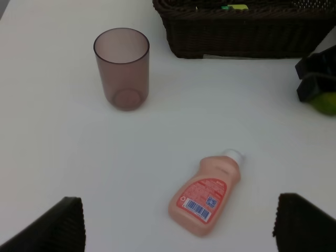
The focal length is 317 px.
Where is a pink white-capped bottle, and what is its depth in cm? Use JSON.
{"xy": [206, 193], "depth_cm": 36.3}
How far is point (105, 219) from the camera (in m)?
0.372
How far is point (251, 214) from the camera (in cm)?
38.3
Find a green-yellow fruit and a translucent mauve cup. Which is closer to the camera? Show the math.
Green-yellow fruit: pixel (326, 102), depth ≈ 44.8 cm
Translucent mauve cup: pixel (122, 68), depth ≈ 38.5 cm
Compare the depths: 38.5 < 44.8
Closer to the camera: translucent mauve cup
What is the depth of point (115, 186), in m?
0.396
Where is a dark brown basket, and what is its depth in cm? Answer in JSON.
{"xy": [241, 32], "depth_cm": 47.8}
